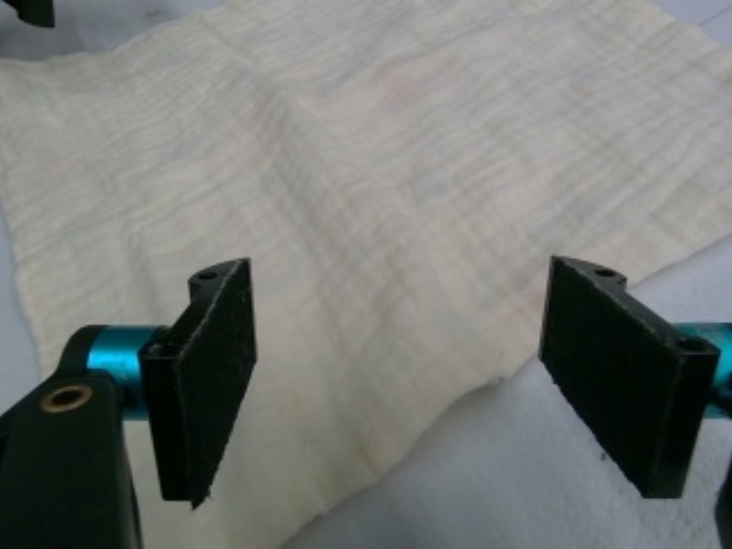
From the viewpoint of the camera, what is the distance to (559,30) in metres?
0.233

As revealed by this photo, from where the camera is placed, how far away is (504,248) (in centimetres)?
16.0

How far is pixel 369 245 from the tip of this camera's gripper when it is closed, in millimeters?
58

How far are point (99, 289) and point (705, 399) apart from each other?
17.7 centimetres

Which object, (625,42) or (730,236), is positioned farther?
(625,42)

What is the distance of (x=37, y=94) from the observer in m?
0.272

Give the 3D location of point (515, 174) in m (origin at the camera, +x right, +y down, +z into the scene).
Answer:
(0.053, -0.035, 0.179)

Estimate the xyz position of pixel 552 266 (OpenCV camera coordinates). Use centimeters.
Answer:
(3.7, -0.2, 9.9)

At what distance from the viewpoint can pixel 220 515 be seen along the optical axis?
12.1 centimetres

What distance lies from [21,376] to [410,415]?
0.126m

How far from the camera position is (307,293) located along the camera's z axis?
0.159m

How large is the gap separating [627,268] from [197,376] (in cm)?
12.8

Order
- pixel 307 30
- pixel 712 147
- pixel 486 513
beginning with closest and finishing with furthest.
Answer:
pixel 486 513, pixel 712 147, pixel 307 30

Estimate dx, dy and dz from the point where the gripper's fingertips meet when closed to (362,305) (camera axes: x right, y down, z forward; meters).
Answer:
(-0.006, 0.003, 0.041)

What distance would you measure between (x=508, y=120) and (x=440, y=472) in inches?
5.47

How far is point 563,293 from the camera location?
96 mm

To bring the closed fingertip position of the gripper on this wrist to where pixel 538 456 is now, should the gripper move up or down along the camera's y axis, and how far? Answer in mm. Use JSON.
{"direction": "down", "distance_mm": 37}

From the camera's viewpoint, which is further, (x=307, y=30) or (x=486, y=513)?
(x=307, y=30)

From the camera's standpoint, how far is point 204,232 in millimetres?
183

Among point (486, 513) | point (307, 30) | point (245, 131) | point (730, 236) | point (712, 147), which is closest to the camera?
point (486, 513)

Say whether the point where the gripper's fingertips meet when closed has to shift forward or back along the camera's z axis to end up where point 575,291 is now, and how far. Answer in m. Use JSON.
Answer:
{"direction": "back", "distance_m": 0.021}

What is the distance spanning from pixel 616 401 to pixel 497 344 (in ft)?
0.196

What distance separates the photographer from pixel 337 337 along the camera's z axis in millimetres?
148

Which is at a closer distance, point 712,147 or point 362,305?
point 362,305

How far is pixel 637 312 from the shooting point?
0.077m

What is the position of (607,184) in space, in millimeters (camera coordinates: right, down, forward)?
(81, -31, 170)
